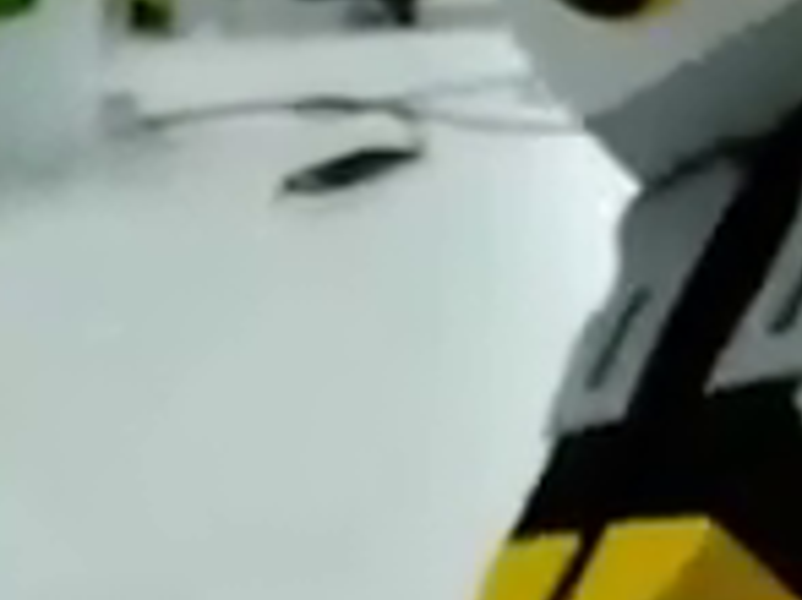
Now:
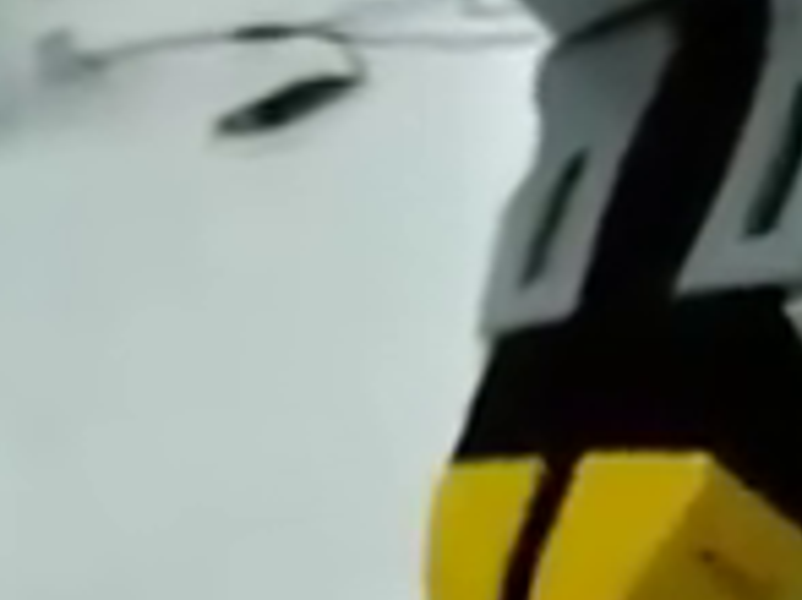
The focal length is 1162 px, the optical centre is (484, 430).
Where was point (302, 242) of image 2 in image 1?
[359, 296]
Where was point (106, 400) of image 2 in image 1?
[160, 425]
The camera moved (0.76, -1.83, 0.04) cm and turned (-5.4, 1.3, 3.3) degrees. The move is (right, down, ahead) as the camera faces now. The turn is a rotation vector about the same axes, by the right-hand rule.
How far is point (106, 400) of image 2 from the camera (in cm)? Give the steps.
Same point in image 1: (160, 425)
Lens distortion: too large to triangulate
Depth ~ 32.9 cm
